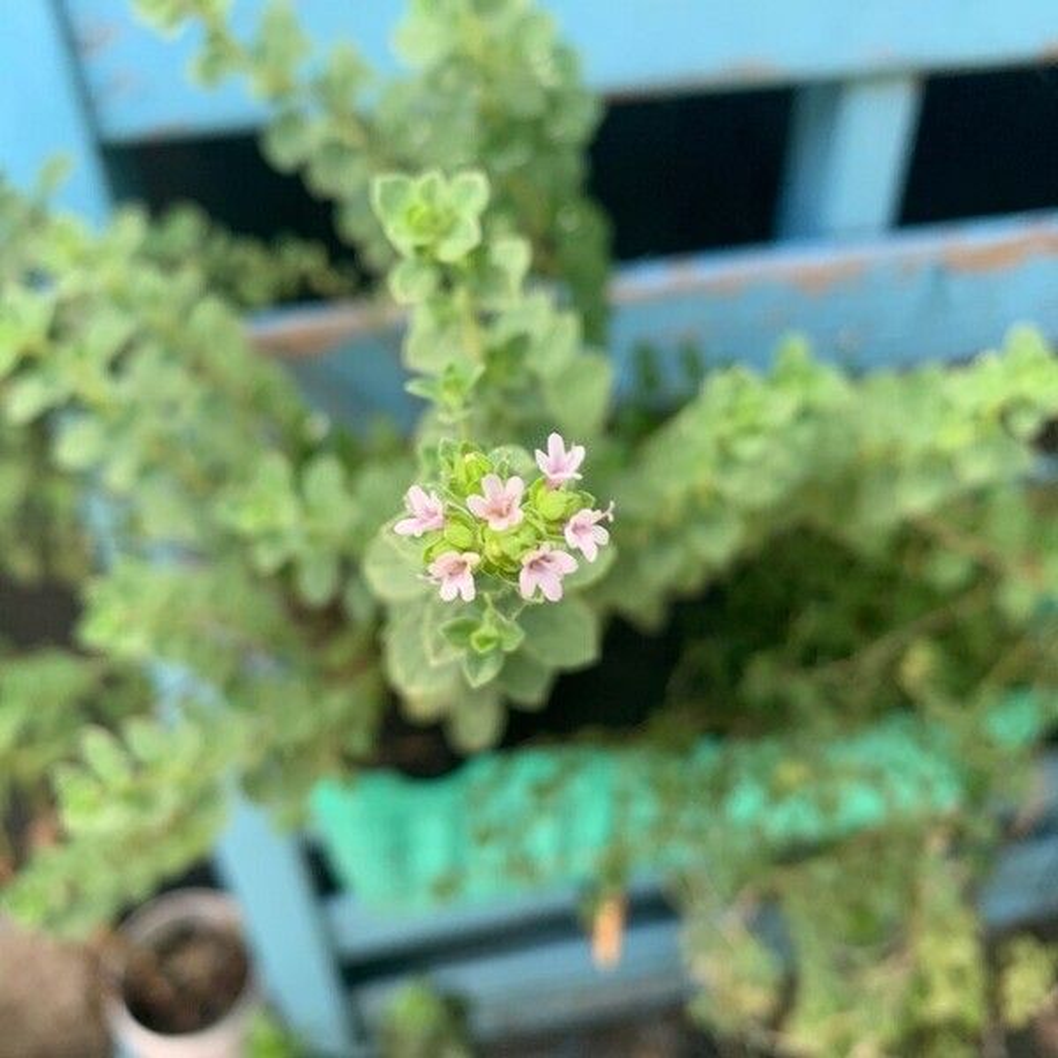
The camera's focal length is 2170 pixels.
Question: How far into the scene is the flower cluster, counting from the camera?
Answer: 21.5 cm

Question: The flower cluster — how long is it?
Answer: 2.2 cm

